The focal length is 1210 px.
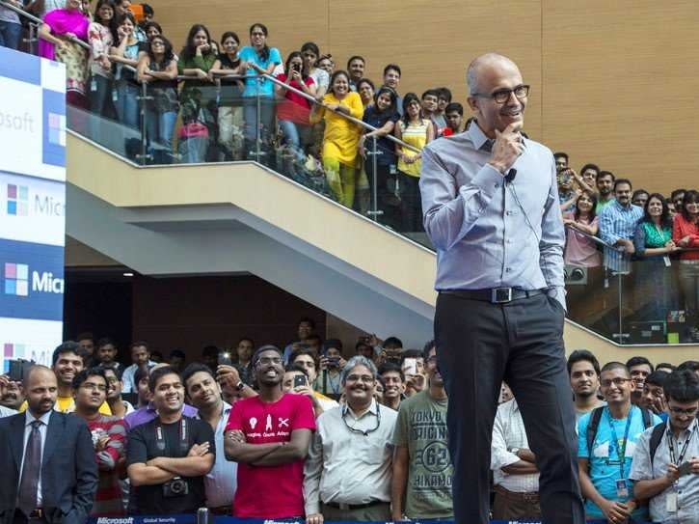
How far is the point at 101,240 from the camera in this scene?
12750mm

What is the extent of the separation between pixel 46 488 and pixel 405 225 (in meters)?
5.58

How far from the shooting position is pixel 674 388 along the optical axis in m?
5.83

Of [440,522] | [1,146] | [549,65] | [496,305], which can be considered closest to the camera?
[496,305]

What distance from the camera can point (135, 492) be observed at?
21.1ft

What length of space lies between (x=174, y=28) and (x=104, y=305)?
437cm

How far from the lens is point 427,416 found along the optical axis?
6.39m

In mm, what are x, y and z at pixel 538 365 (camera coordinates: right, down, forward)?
(501, 274, 3223)

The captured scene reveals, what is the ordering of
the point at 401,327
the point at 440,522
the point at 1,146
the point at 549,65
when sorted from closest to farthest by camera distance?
1. the point at 440,522
2. the point at 1,146
3. the point at 401,327
4. the point at 549,65

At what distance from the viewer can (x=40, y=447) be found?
20.3ft

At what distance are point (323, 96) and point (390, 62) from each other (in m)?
3.63

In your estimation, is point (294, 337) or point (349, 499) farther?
point (294, 337)

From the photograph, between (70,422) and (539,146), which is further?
(70,422)

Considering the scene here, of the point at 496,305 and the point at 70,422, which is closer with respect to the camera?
the point at 496,305

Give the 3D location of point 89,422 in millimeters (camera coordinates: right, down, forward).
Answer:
(-1451, 892, 6773)

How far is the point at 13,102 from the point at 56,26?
3962mm

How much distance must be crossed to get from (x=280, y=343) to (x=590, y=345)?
5995 millimetres

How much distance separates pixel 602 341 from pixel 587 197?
136 cm

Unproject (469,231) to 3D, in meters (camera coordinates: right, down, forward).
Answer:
(0.32, -0.08, 3.26)

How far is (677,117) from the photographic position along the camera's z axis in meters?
14.1

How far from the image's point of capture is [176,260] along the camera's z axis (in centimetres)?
1289

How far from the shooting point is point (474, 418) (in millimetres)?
3252

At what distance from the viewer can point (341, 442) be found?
6453mm
